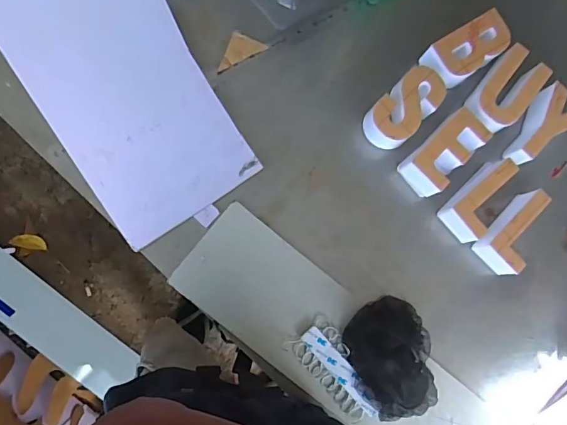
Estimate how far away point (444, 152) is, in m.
0.59
